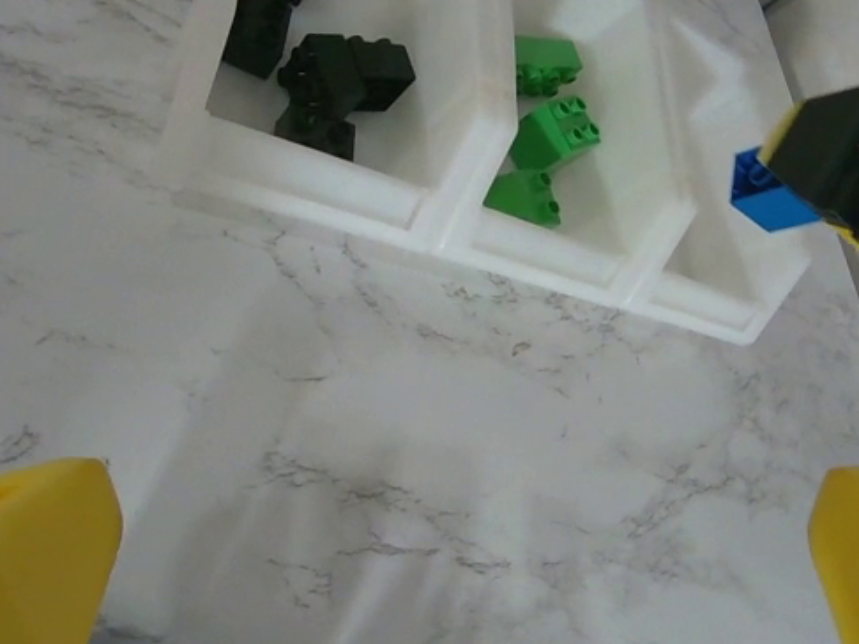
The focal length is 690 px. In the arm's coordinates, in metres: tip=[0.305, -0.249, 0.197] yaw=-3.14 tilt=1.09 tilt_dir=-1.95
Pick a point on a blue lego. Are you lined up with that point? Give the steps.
Blue lego: at (760, 197)
Going straight down, the gripper lands at: (139, 561)
Gap right in the image ≈ 0.247 m
Gap up in the image ≈ 0.187 m
Image right, in the arm's axes = (cos(yaw), sin(yaw)) = (cos(-3.14), sin(-3.14)) = (-1.000, -0.002)
Image up, in the arm's axes = (-sin(yaw), cos(yaw)) = (0.002, -1.000)
Move = gap right × image right + gap up × image up = 0.247 × (-1.000, -0.002) + 0.187 × (0.002, -1.000) = (-0.247, -0.187) m
New position = tip + move = (0.305, -0.249) + (-0.247, -0.187) = (0.058, -0.436) m
Length of the move = √((-0.247)² + (-0.187)²) = 0.310 m
Lined up (within 0.02 m)? 0.310 ≥ 0.02, so no
